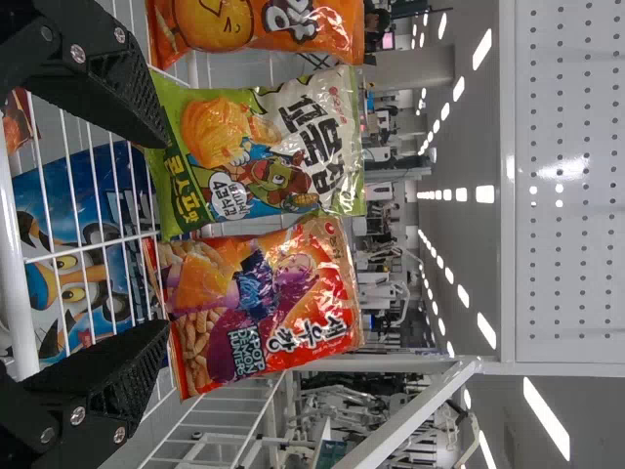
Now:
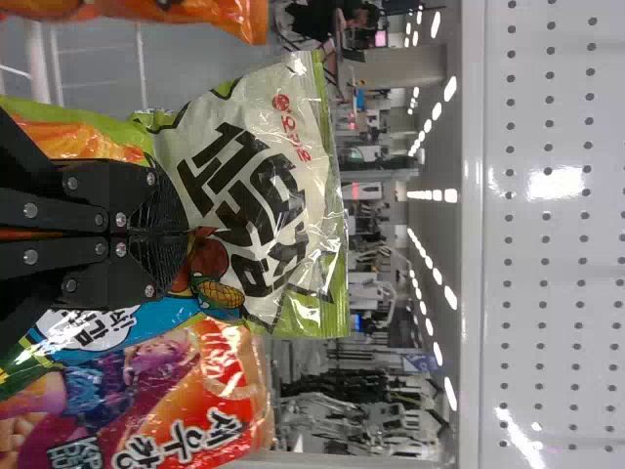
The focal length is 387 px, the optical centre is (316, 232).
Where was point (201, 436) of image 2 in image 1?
[321, 330]
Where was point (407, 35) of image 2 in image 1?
[414, 37]
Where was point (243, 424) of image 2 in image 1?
[347, 326]
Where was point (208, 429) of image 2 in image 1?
[326, 326]
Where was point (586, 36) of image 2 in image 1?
[584, 49]
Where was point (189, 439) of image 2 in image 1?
[314, 332]
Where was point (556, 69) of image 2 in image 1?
[563, 73]
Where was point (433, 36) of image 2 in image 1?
[440, 37]
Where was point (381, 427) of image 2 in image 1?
hidden
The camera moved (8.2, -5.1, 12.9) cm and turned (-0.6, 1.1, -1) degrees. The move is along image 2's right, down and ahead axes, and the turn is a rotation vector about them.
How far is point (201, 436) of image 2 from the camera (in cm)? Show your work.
In image 1: (321, 330)
Lens distortion: small
With the camera's turn undone = (321, 330) rotated by (0.6, -1.1, 1) degrees = (312, 326)
Shift in x = 312 - 201 = 111 px
Pixels from centre = 312 - 316 = -4 px
Depth = (focal length × move right - pixels from centre × move ahead) / shift = (387 × 8.2 - (-4) × 12.9) / 111 = (3173.4 - (-51.6)) / 111 = 3225 / 111 = 29.1 cm
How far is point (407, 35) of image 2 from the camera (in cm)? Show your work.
In image 1: (414, 37)
Lens distortion: small
With the camera's turn undone = (414, 37) rotated by (0.6, -1.1, 1) degrees = (410, 35)
Shift in x = 410 - 407 = 3 px, too small to triangulate
Depth by eye ≈ 590.3 cm
